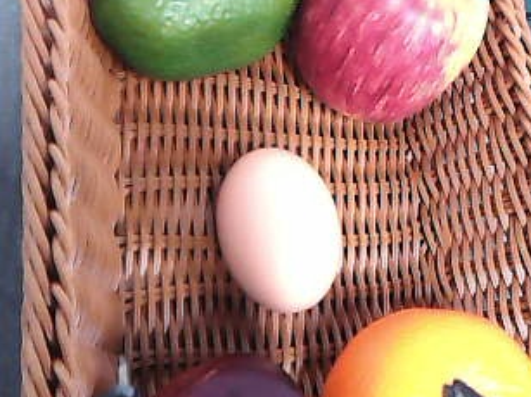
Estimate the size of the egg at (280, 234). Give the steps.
Real size ≈ 5.9 cm
Endpoints: (261, 149), (297, 311)
Size in the image = sqrt((297 - 261)^2 + (311 - 149)^2) = 166 px
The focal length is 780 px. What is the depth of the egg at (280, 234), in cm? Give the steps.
Distance from the camera = focal length * real size / size in the image = 780 * 5.9 / 166 = 27.7 cm
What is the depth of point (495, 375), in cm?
25.2
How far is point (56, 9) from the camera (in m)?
0.247
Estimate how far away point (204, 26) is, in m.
0.277
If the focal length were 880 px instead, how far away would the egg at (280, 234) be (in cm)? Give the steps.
Distance from the camera = focal length * real size / size in the image = 880 * 5.9 / 166 = 31.3 cm
